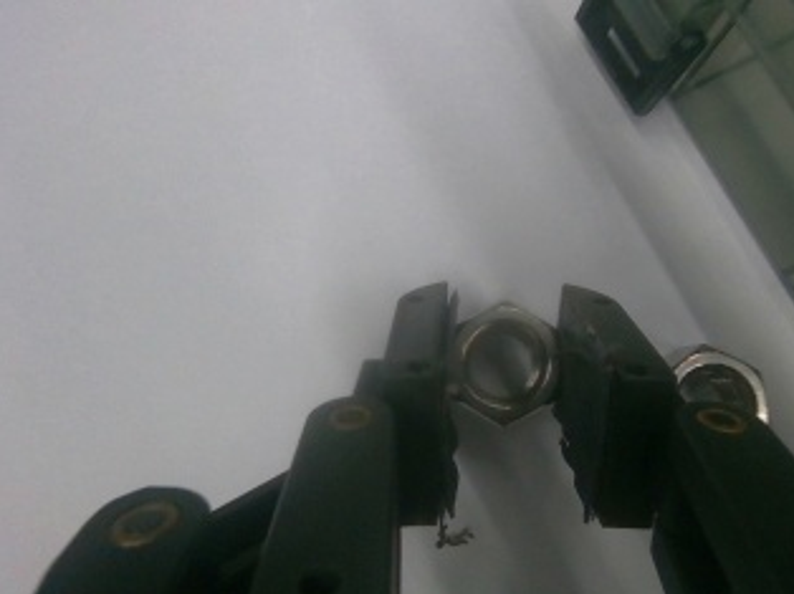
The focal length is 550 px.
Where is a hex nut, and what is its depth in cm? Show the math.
Pixel: (501, 362)
Endpoints: (504, 304), (504, 423)
Size in pixels = 423 - 304 = 119 px
Physical size ≈ 2.0 cm
Distance = focal length * physical size / size in pixels = 550 * 2.0 / 119 = 9.2 cm
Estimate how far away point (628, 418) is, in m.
0.071
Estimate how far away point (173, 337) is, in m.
0.117
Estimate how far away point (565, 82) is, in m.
0.124
